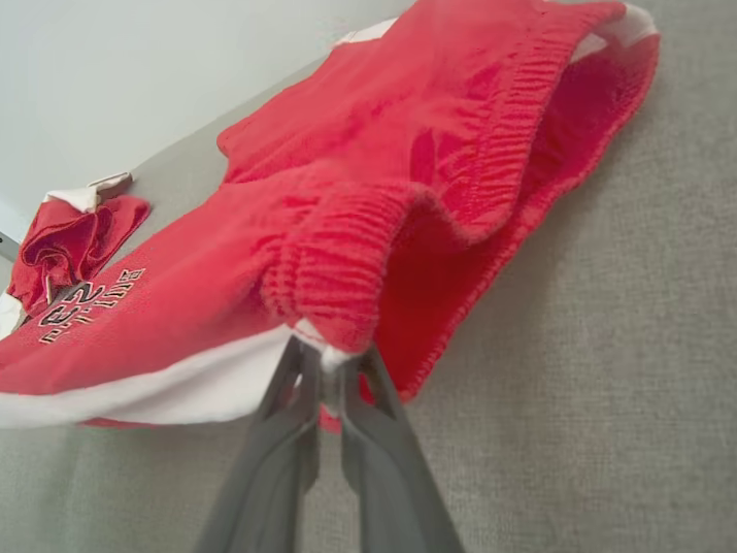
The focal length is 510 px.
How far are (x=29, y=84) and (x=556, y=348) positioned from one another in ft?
2.951

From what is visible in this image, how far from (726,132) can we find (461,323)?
0.299ft

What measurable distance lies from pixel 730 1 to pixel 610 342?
121 millimetres

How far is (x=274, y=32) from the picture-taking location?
2.034 ft

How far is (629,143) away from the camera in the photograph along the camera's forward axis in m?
0.160

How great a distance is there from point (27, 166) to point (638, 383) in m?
1.087

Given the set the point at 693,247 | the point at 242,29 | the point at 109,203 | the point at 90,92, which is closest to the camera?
the point at 693,247

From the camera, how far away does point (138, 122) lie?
776mm

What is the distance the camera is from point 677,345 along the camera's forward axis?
0.125 metres

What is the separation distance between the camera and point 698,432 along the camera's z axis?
0.114 meters

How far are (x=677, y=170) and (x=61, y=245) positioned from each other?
45.8 cm

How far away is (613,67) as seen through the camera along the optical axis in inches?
6.97

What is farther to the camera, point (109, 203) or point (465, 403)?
point (109, 203)

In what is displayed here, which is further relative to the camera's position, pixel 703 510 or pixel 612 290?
pixel 612 290

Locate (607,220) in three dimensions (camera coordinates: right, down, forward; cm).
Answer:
(7.0, -1.6, 15.2)

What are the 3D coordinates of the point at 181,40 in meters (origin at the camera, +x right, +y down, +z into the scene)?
(-0.243, -0.307, 0.652)

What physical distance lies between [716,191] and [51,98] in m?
0.903

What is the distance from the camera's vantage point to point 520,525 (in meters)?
0.128

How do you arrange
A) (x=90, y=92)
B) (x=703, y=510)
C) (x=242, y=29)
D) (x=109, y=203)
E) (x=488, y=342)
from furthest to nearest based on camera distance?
(x=90, y=92)
(x=242, y=29)
(x=109, y=203)
(x=488, y=342)
(x=703, y=510)

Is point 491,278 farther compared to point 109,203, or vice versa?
point 109,203

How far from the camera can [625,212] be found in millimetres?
150

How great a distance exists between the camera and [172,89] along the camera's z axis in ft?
2.348

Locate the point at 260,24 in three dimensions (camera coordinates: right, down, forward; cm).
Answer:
(-13.2, -30.7, 61.5)
